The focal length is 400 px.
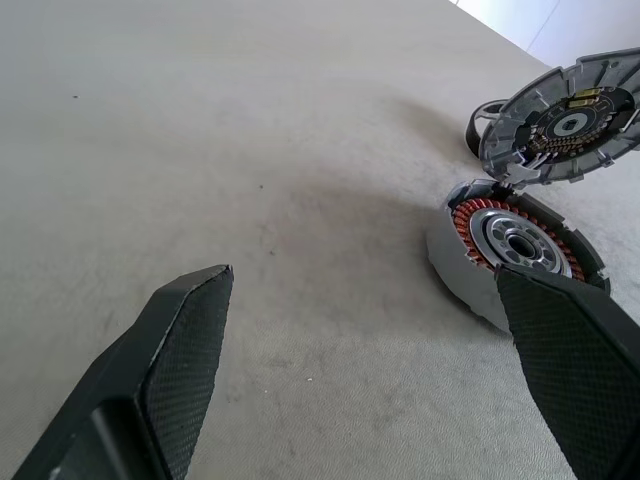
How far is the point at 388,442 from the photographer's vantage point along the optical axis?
126 millimetres

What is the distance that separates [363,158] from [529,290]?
170 millimetres

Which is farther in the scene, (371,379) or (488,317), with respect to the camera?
(488,317)

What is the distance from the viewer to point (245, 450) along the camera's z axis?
0.11 meters

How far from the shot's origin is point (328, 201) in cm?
20.4

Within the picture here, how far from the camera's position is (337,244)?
0.18 meters

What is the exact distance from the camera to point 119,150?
0.18 m

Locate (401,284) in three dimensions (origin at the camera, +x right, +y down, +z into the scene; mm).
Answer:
(37, 19, 178)

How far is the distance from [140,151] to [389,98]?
20.7 cm

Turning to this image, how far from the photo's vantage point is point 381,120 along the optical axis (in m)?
0.29

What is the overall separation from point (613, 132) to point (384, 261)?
12.4 centimetres

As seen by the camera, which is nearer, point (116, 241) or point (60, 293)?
point (60, 293)

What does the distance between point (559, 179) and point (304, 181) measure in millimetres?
134

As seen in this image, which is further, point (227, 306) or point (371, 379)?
point (371, 379)

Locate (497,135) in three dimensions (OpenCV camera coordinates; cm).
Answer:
(8.2, -4.9, 18.0)

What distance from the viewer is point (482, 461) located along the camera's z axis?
132 mm

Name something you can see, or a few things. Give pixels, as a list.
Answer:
- spoked rotor (481, 127)

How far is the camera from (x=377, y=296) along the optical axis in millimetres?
169
